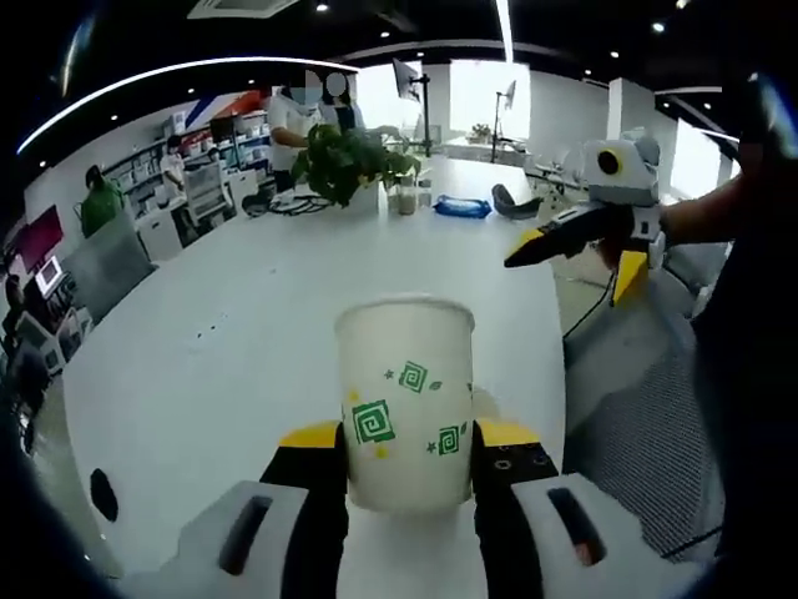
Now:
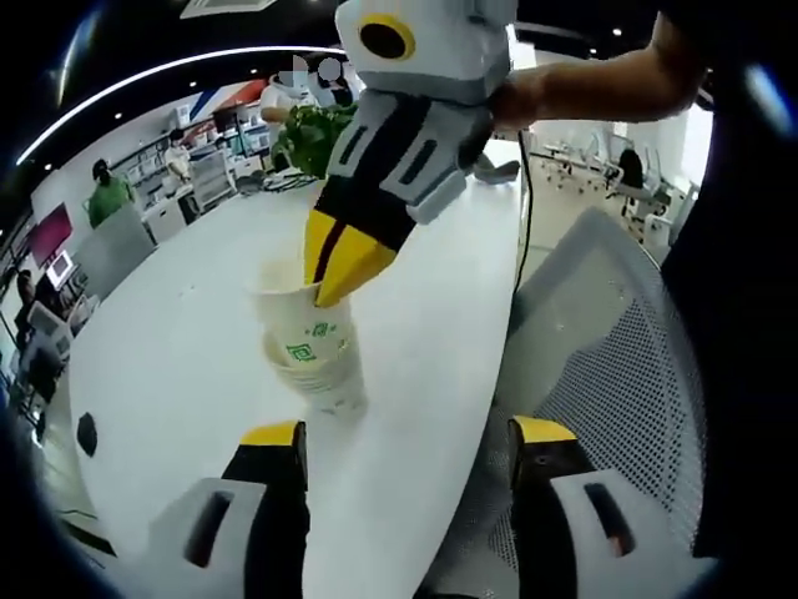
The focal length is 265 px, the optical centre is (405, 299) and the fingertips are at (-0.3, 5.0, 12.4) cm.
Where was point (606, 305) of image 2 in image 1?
[641, 357]
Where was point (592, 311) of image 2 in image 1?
[629, 361]
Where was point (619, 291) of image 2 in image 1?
[653, 346]
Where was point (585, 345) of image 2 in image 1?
[617, 389]
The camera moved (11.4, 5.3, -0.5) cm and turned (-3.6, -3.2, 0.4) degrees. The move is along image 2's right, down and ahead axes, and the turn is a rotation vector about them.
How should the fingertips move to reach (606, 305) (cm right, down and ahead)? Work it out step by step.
Match in image 1: (641, 357)
Lens distortion: too large to triangulate
Depth ≈ 20.8 cm
Right of the camera ≈ 20.0 cm
Down from the camera ≈ 0.6 cm
From the fingertips = (right, down, depth) − fingertips = (20.0, 0.6, 20.8) − (-0.3, 5.0, 12.4) = (20.3, -4.4, 8.4) cm
Would the fingertips close on that exact spot? no
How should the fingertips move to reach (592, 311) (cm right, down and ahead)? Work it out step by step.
Match in image 1: (629, 361)
Lens distortion: too large to triangulate
Depth ≈ 22.8 cm
Right of the camera ≈ 19.7 cm
Down from the camera ≈ 1.3 cm
From the fingertips = (right, down, depth) − fingertips = (19.7, 1.3, 22.8) − (-0.3, 5.0, 12.4) = (20.0, -3.7, 10.4) cm
Would the fingertips close on that exact spot? no
